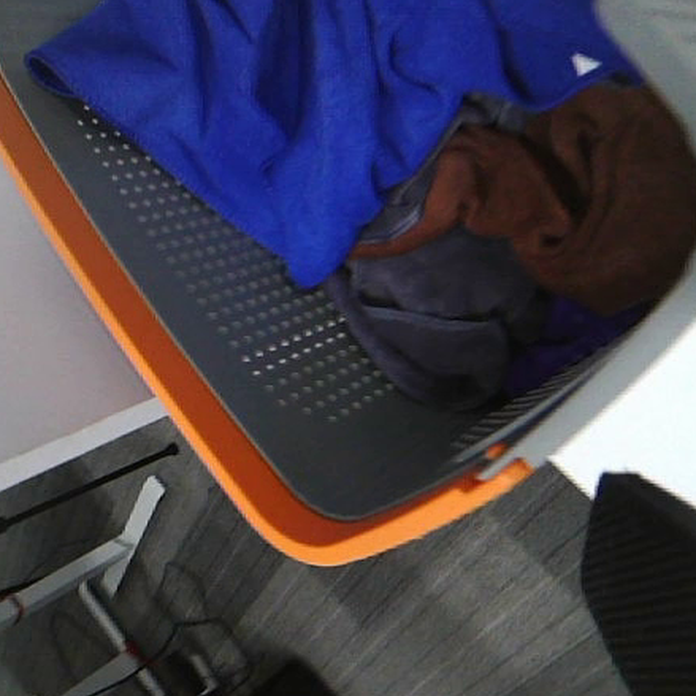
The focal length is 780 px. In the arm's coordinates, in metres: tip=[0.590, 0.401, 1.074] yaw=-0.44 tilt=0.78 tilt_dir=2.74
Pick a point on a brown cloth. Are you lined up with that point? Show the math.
Brown cloth: at (571, 189)
Spot straight below the gripper: (646, 306)
Gap right in the image: about -0.095 m
Gap up in the image: about -0.006 m (measured parallel to the ground, though from here the point appears above the landing spot)
Image right, in the arm's axes = (cos(yaw), sin(yaw)) = (cos(-0.44), sin(-0.44)) = (0.905, -0.426)
Image up, in the arm's axes = (-sin(yaw), cos(yaw)) = (0.426, 0.905)
Move = gap right * image right + gap up * image up = -0.095 * (0.905, -0.426) + (-0.006) * (0.426, 0.905) = (-0.089, 0.035) m
Goal = tip + move = (0.590, 0.401) + (-0.089, 0.035) = (0.501, 0.436) m
Distance to move = sqrt((-0.089)^2 + 0.035^2) = 0.096 m
Lined up (within 0.02 m)? 0.096 >= 0.02, so no
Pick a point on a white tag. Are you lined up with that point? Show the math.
White tag: at (585, 64)
Spot straight below the gripper: (646, 306)
Gap right in the image: about -0.101 m
Gap up in the image: about 0.052 m
Image right, in the arm's axes = (cos(yaw), sin(yaw)) = (cos(-0.44), sin(-0.44)) = (0.905, -0.426)
Image up, in the arm's axes = (-sin(yaw), cos(yaw)) = (0.426, 0.905)
Move = gap right * image right + gap up * image up = -0.101 * (0.905, -0.426) + 0.052 * (0.426, 0.905) = (-0.069, 0.090) m
Goal = tip + move = (0.590, 0.401) + (-0.069, 0.090) = (0.521, 0.491) m
Distance to move = sqrt((-0.069)^2 + 0.090^2) = 0.113 m
Lined up (within 0.02 m)? 0.113 >= 0.02, so no
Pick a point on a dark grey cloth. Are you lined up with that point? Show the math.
Dark grey cloth: at (444, 314)
Spot straight below the gripper: (646, 306)
Gap right in the image: about -0.137 m
Gap up in the image: about -0.075 m
Image right, in the arm's axes = (cos(yaw), sin(yaw)) = (cos(-0.44), sin(-0.44)) = (0.905, -0.426)
Image up, in the arm's axes = (-sin(yaw), cos(yaw)) = (0.426, 0.905)
Move = gap right * image right + gap up * image up = -0.137 * (0.905, -0.426) + (-0.075) * (0.426, 0.905) = (-0.156, -0.010) m
Goal = tip + move = (0.590, 0.401) + (-0.156, -0.010) = (0.434, 0.391) m
Distance to move = sqrt((-0.156)^2 + (-0.010)^2) = 0.156 m
Lined up (within 0.02 m)? 0.156 >= 0.02, so no
